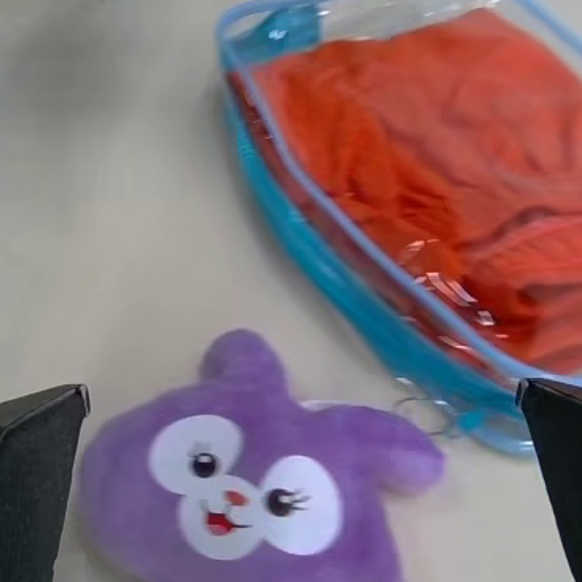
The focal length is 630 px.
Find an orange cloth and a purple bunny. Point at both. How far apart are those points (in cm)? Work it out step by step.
Orange cloth: pixel (450, 134), depth ≈ 24.9 cm
Purple bunny: pixel (230, 493), depth ≈ 17.0 cm
Gap in the image plane ≈ 14.9 cm
Depth gap = 24.9 − 17.0 = 7.9 cm
Straight-line distance = √(gap in the image plane² + depth gap²) = √(14.9² + 7.9²) = 16.9 cm
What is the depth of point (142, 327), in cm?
23.0
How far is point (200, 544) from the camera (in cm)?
16.4
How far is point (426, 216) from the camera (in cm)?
23.3
